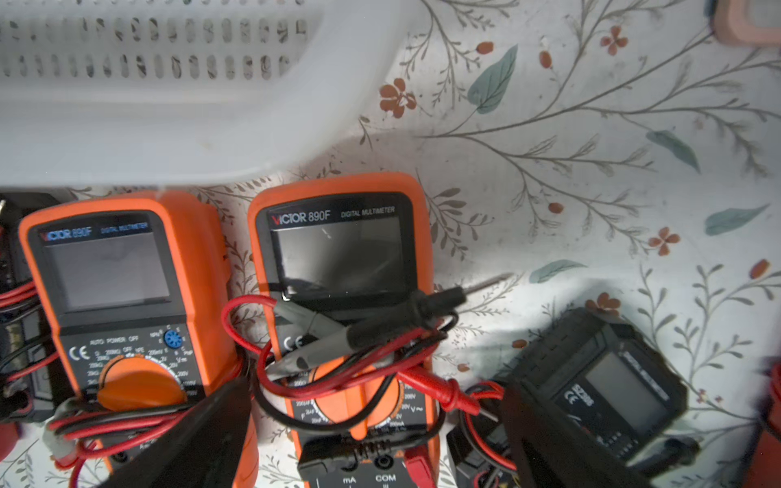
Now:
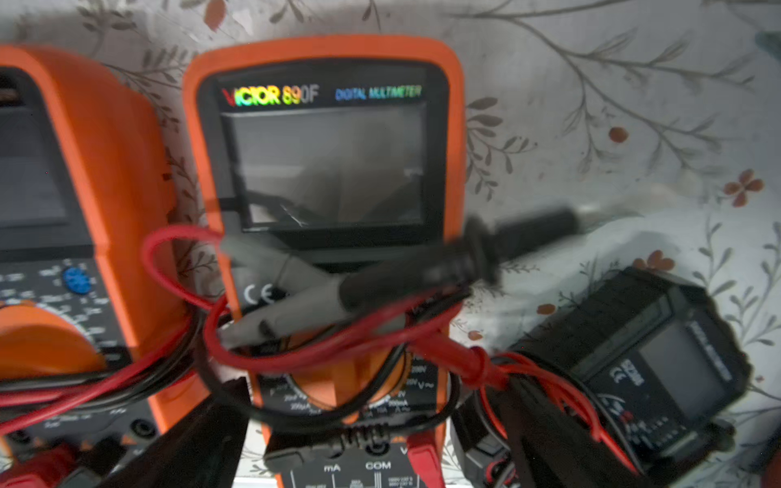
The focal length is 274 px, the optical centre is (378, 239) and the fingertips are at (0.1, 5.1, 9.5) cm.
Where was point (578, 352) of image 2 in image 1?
[540, 379]
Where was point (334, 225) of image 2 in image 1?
[345, 294]
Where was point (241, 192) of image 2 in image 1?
[282, 278]
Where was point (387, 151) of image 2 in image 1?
[375, 246]
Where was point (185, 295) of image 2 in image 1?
[247, 345]
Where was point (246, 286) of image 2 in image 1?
[285, 338]
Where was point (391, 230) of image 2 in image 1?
[383, 296]
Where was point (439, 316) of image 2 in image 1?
[419, 353]
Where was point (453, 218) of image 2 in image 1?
[424, 285]
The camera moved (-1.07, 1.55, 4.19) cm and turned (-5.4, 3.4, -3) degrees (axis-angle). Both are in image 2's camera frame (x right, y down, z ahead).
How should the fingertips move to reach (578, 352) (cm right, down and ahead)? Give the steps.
Same point in image 1: (540, 379)
Lens distortion: small
Corrected for the turn = (540, 379) rotated by (5.4, -3.4, 3) degrees = (506, 351)
Disparity in x = 506 - 578 = -72 px
Pixels from centre = 506 - 378 = 128 px
Depth = (focal length · move right - pixels from centre · move ahead) / disparity = (274 · (-1.07) - 128 · 4.19) / (-72) = (-293.18 - 536.32) / (-72) = -829.5 / (-72) = 11.5 cm
Right of the camera ≈ 8.4 cm
Down from the camera ≈ 4.4 cm
From the fingertips = (right, down, depth) - fingertips = (8.4, 4.4, 11.5) - (0.1, 5.1, 9.5) = (8.3, -0.7, 2.0) cm
If I closed now, would that point be between the fingertips? no
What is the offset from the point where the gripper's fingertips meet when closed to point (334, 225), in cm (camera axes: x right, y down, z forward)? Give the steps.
Same point in image 1: (345, 294)
Lens distortion: small, but non-square pixels can throw off triangulation
Depth ≈ 8.9 cm
Right of the camera = (x - centre x) · depth / focal length = (334 - 378) · 8.9 / 274 = -1.4 cm
Down from the camera = (y - centre y) · depth / focal length = (225 - 239) · 8.9 / 274 = -0.5 cm
From the fingertips = (right, down, depth) - fingertips = (-1.4, -0.5, 8.9) - (0.1, 5.1, 9.5) = (-1.5, -5.6, -0.6) cm
If I closed now, would that point be between the fingertips? no
